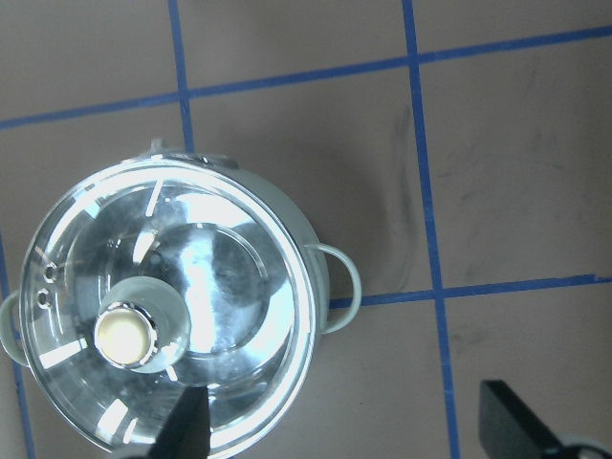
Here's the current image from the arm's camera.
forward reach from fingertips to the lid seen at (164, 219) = 22.7 centimetres
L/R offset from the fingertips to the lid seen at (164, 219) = left by 13.6 centimetres
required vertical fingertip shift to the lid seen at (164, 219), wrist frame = up by 4.6 centimetres
